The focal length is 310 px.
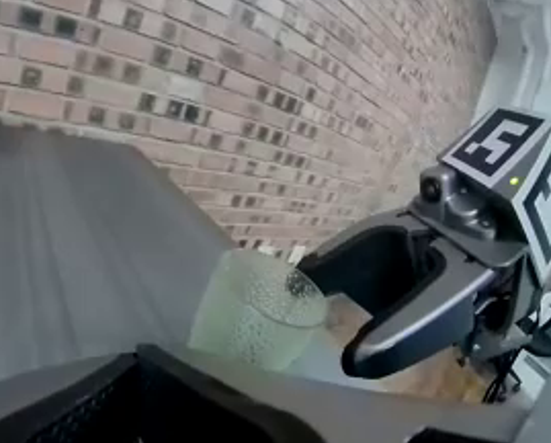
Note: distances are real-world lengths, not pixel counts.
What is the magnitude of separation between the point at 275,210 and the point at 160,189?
77.9 cm

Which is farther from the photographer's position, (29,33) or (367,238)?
(29,33)

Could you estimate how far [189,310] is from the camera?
287mm

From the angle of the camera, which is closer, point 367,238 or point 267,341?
point 267,341

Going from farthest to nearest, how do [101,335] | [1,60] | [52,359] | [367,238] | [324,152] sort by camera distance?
1. [324,152]
2. [1,60]
3. [367,238]
4. [101,335]
5. [52,359]

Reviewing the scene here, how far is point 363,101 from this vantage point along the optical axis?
4.364 ft

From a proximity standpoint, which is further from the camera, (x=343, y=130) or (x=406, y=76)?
(x=406, y=76)

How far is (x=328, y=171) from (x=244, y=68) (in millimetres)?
680

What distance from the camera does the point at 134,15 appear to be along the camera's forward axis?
539 mm

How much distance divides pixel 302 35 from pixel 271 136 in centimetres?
33.5

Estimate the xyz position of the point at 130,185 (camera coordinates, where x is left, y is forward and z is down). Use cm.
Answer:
(23.6, 47.1, -5.8)

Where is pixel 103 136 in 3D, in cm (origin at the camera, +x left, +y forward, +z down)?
(39.4, 63.1, -20.3)

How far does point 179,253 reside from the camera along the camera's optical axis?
14.40 inches

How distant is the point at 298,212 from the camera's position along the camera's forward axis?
1392 millimetres

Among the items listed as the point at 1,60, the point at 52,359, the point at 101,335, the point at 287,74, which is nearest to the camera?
the point at 52,359

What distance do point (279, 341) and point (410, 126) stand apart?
1.892 meters

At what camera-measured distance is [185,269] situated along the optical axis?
34.3 cm

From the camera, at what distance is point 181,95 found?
0.727 metres

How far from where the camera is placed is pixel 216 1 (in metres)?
0.660

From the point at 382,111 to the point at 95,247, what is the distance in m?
1.484

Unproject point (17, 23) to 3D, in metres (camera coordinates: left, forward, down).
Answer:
(0.457, 0.373, -0.390)

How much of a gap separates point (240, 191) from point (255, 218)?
0.166 meters

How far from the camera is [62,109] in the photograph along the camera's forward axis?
1.732 feet
